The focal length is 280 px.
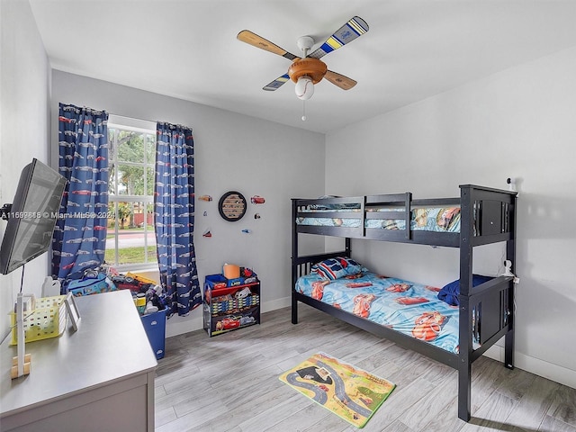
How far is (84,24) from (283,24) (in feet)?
4.39

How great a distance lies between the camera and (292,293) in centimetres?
341

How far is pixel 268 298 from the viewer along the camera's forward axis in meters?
3.77

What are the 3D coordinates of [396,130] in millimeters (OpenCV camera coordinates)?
(1300, -1031, 3346)

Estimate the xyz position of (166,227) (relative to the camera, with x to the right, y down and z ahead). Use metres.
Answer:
(-1.24, 0.12, 2.86)

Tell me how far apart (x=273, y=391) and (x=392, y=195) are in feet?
5.85

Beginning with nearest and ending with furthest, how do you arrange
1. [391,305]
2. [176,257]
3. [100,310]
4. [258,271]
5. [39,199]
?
[39,199]
[100,310]
[391,305]
[176,257]
[258,271]

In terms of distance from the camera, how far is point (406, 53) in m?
2.17

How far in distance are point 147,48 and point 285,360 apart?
281 cm

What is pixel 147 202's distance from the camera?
9.70 ft

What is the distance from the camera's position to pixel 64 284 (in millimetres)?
2357

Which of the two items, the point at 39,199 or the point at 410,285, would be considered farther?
the point at 410,285

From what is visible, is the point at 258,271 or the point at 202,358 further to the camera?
the point at 258,271

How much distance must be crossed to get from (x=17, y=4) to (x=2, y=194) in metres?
1.04

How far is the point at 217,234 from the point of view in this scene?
3305 mm

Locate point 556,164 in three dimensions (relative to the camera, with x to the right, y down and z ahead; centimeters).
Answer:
(213, -41, 222)

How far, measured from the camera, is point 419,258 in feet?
10.2

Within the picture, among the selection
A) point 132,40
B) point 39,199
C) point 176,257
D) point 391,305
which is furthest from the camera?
point 176,257

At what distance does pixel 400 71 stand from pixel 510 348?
101 inches

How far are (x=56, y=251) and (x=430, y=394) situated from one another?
10.5ft

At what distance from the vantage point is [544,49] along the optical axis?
7.09 feet

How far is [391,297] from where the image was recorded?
2637 millimetres
